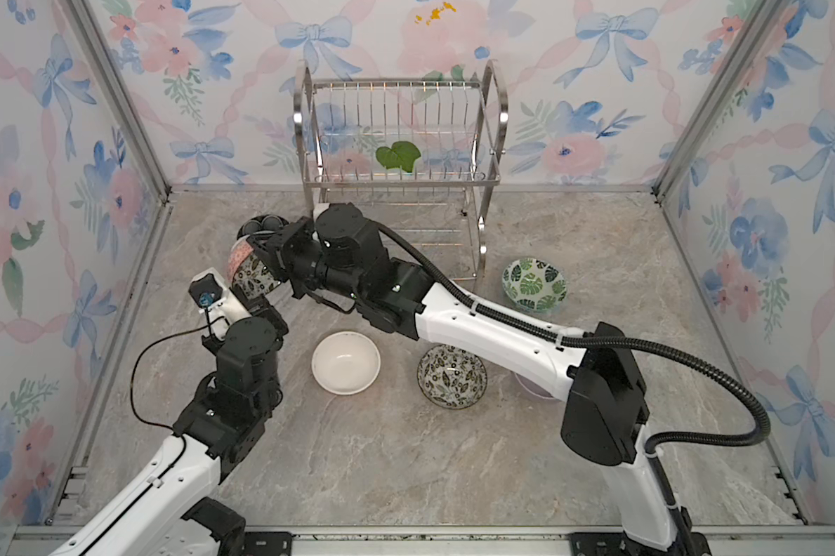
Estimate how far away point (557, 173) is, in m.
1.247
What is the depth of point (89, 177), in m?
0.982
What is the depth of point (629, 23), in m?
0.963
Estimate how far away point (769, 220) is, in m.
0.934
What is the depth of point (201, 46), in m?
0.999
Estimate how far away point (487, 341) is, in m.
0.558
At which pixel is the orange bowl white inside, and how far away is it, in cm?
(346, 362), 93.1 cm
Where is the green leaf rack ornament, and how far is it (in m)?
(402, 153), 0.903 m
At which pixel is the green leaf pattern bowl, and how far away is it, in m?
(532, 283), 1.054 m
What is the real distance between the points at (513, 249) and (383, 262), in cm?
55.7
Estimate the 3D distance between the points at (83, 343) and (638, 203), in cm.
119.9
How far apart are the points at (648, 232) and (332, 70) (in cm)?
76.4
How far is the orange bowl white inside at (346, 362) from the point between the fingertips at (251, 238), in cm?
30.8
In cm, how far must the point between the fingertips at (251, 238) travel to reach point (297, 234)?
10.9
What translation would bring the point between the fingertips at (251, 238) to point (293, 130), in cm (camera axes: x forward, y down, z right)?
4.2, -16.4, 5.4
